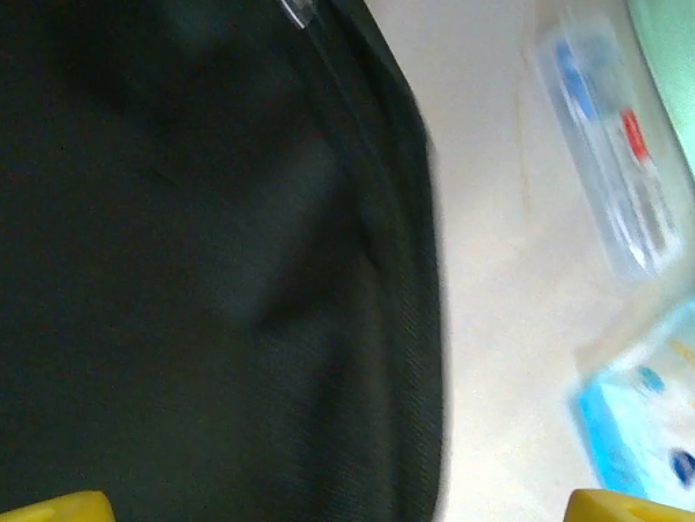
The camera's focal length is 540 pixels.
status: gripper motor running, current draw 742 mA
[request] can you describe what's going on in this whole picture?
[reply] a big dark fabric item fills the left side, lying on a pale surface. on the right there's a clear plastic packet with blue and red bits, a blue and white packet and the edge of something green. two yellow gripper tips poke in at the bottom corners.
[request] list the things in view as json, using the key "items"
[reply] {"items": ["black fabric item", "clear plastic case or packet", "blue and white packet", "green object", "pale surface", "yellow gripper tips"]}
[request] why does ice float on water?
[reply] ice is less dense than liquid water, so it floats.
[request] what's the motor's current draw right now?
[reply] 742 mA
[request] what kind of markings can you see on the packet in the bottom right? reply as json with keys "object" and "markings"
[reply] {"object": "packet", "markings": "blue edge with small blue and yellow spots on a pale background"}
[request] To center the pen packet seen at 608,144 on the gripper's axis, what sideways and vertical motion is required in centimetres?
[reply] right: 13.0, then up: 3.2
